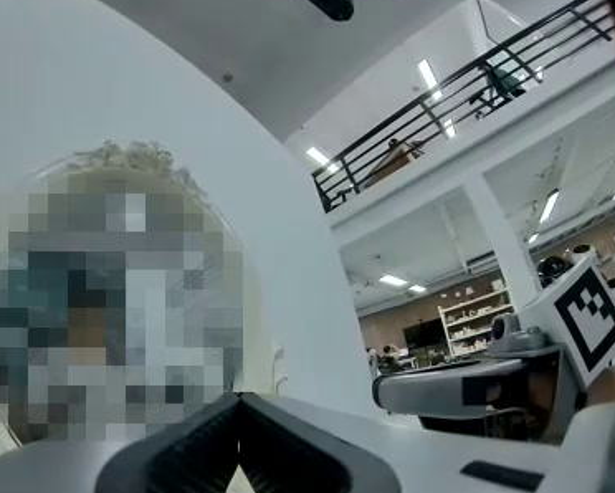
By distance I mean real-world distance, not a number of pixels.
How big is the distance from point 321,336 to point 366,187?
271.7cm

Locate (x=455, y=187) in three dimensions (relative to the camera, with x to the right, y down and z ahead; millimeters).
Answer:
(1538, -605, 2549)

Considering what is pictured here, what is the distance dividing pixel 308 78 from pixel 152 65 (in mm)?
3734

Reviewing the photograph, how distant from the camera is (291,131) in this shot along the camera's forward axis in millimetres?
4553

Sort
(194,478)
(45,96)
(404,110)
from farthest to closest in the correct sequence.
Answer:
(404,110) > (45,96) > (194,478)

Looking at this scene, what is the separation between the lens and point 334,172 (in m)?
3.665

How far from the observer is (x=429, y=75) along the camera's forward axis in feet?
12.865

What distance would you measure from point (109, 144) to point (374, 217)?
2827 millimetres

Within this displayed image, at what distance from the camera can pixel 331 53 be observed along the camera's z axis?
3418 millimetres

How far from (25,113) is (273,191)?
0.761 metres

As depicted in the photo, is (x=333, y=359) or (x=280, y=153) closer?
(x=333, y=359)

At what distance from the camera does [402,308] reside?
605.4cm

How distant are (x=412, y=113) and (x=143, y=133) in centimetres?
353.8

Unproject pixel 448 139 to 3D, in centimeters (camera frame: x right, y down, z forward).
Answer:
(151.2, -110.3, 253.5)

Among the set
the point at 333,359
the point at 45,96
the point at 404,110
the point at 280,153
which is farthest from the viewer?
the point at 404,110

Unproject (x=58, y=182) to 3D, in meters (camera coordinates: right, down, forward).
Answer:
(-0.401, -0.121, 0.279)

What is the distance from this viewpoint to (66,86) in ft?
1.185

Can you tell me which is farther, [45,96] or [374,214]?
[374,214]

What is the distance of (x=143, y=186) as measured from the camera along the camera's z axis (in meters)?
0.432

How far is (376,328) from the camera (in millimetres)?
6112

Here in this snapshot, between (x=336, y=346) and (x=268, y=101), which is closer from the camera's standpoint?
(x=336, y=346)

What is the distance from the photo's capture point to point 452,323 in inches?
217.16

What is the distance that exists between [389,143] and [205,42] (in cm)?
299.5
